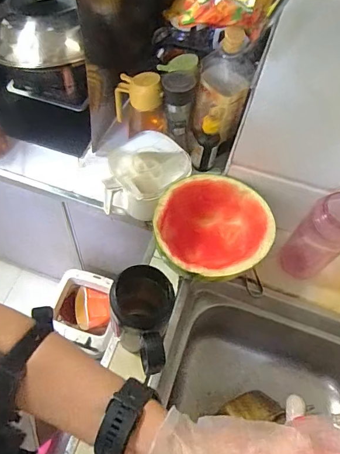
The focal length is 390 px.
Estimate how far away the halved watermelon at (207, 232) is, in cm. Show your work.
Endpoints: (153, 226), (276, 226)
Physical span ≈ 21.7 cm
Span in the image = 276 - 153 = 123 px
Depth = focal length × physical span / span in the image = 390 × 21.7 / 123 = 68.8 cm
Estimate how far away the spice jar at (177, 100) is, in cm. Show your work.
Endpoints: (175, 71), (183, 134)
Physical span ≈ 12.7 cm
Span in the image = √((183 - 175)² + (134 - 71)²) = 64 px
Depth = focal length × physical span / span in the image = 390 × 12.7 / 64 = 77.4 cm
